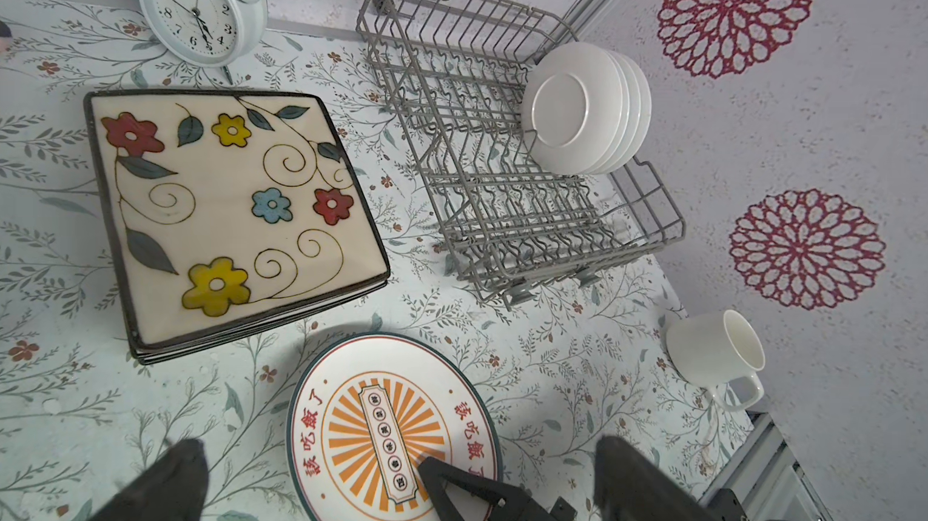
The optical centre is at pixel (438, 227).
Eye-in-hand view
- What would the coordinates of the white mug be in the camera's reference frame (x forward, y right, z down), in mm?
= (571, 435, 153)
